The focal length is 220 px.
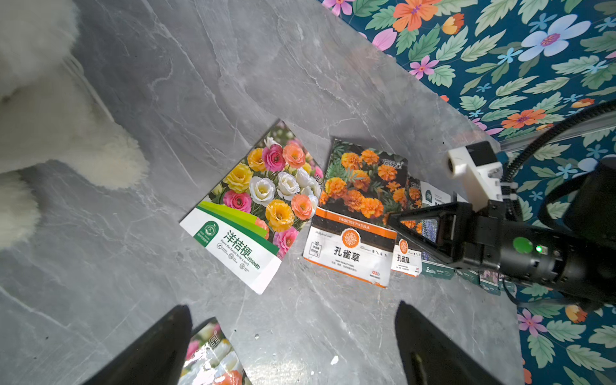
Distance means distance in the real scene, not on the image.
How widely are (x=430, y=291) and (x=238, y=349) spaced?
0.36 metres

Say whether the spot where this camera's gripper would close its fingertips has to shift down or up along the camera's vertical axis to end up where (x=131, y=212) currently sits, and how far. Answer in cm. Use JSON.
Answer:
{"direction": "up", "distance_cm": 3.4}

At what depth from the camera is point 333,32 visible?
381mm

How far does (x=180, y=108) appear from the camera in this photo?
0.777ft

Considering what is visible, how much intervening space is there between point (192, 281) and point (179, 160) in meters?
0.12

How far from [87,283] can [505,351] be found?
81.5 cm

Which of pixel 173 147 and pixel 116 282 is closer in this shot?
pixel 116 282

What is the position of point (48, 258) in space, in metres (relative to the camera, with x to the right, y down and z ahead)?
(-0.201, 0.049, 0.172)

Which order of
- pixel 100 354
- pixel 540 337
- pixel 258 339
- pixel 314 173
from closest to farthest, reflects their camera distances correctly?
pixel 100 354, pixel 258 339, pixel 314 173, pixel 540 337

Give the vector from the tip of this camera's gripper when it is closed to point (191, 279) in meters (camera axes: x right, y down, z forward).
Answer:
(-0.108, 0.031, 0.123)

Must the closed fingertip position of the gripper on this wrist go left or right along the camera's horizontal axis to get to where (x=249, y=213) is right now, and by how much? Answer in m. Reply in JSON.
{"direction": "left", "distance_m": 0.058}

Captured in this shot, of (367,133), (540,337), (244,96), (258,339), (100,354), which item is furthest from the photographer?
(540,337)

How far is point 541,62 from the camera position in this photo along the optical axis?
0.46 meters

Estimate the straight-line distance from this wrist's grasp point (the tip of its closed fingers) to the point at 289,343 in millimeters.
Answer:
201

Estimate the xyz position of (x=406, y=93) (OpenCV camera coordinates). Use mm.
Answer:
(235, -205, 466)

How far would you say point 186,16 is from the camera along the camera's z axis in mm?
255

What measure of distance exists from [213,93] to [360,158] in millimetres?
224

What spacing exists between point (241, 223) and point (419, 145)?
0.41 m

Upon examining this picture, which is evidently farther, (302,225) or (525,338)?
(525,338)

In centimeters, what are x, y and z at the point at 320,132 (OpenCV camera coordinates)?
(3.4, -8.8, 33.1)

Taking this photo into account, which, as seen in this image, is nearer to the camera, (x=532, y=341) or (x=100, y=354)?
(x=100, y=354)

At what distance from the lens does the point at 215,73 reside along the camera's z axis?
0.26 m

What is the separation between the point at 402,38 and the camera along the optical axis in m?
0.44

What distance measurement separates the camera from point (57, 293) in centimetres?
17.2

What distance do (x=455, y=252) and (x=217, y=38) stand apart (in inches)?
14.22

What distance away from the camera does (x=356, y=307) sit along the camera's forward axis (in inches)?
12.46

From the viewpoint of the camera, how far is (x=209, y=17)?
0.27 metres
